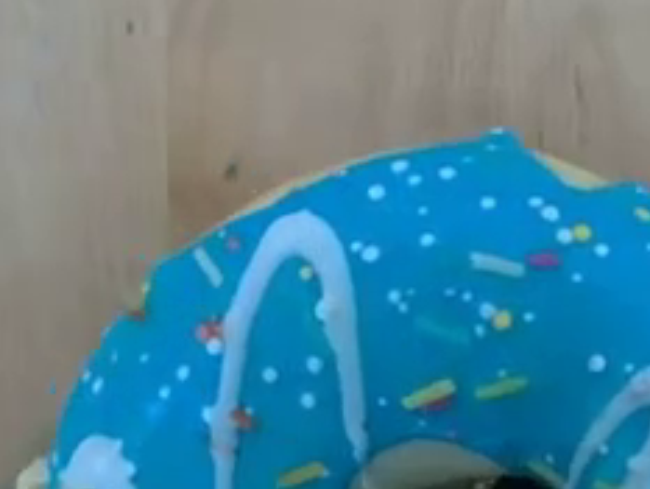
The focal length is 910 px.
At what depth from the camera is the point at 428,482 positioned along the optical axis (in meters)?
0.092

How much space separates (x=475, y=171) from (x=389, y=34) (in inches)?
1.80

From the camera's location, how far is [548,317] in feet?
0.282

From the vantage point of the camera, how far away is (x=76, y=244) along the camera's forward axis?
141mm

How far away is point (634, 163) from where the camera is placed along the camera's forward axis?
0.419ft

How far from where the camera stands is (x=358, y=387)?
0.092 meters

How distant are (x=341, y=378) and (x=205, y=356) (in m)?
0.015

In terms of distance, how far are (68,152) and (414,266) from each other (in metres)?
0.069

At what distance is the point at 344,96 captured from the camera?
0.439 ft

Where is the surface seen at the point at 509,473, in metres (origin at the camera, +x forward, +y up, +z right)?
(0.090, -0.023, 0.019)

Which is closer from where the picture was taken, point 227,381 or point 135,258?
point 227,381

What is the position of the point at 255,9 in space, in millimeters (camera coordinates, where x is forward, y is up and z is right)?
(135, 33, -9)

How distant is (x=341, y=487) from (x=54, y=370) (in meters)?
0.065

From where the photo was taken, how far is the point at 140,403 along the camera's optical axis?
3.93 inches

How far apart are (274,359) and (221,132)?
5.1cm

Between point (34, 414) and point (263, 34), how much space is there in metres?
0.066

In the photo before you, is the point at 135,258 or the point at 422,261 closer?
the point at 422,261

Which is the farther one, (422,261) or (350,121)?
(350,121)

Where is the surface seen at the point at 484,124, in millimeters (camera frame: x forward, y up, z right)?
(131, 17, 23)

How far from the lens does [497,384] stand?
8.7 cm

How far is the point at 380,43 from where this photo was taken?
13.3 centimetres
